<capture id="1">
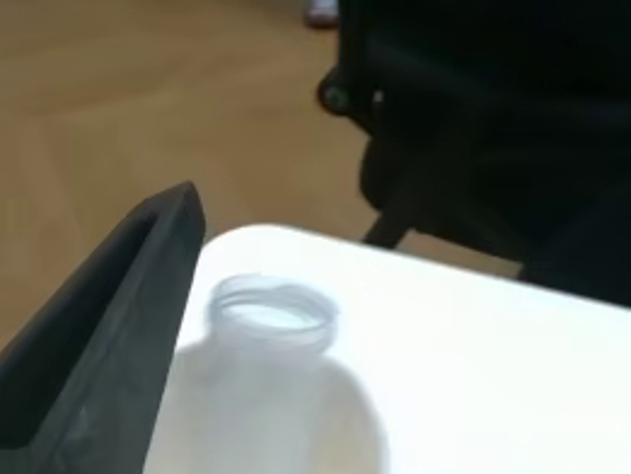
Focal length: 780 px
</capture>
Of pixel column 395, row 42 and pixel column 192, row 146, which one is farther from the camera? pixel column 192, row 146
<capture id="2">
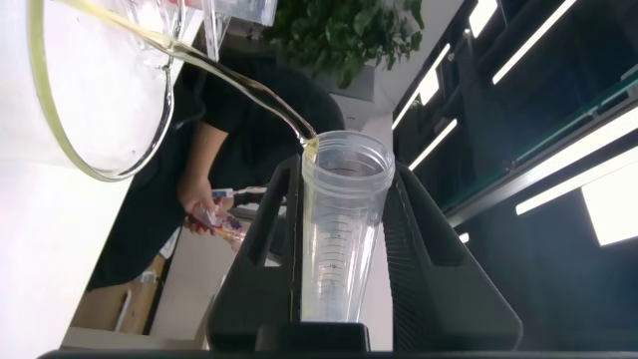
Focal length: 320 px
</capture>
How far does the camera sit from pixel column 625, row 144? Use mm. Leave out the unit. 2079
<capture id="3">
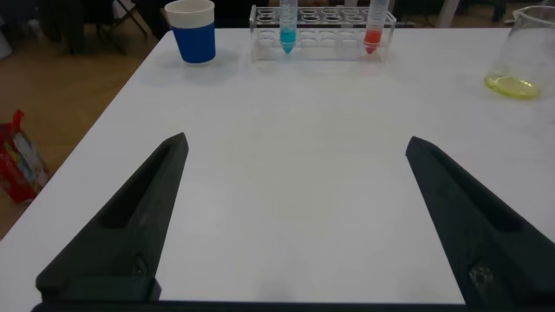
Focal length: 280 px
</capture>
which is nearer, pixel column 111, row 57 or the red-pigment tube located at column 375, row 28 red-pigment tube located at column 375, row 28
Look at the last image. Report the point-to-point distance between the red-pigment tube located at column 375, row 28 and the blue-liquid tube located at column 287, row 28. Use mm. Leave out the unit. 144
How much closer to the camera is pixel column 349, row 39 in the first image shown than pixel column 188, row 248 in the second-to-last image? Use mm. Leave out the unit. 2482
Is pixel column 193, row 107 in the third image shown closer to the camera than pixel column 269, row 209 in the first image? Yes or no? yes
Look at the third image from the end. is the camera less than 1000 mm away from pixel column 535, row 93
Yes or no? yes
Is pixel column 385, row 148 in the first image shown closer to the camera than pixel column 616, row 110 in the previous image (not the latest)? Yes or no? yes
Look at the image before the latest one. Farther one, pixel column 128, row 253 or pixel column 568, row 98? pixel column 568, row 98
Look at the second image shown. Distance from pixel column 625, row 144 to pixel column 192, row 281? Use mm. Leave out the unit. 3510
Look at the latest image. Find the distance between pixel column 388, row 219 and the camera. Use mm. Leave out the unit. 262
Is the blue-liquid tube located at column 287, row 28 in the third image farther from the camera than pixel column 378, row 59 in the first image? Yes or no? no
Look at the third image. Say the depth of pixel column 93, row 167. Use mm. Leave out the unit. 312
